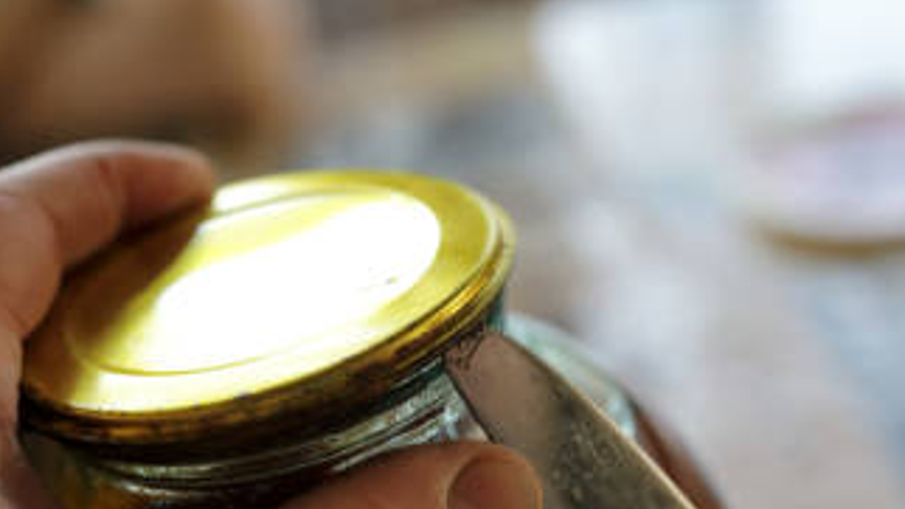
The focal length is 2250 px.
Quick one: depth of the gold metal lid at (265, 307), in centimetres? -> 37 cm
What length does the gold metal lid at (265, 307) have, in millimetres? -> 84 mm
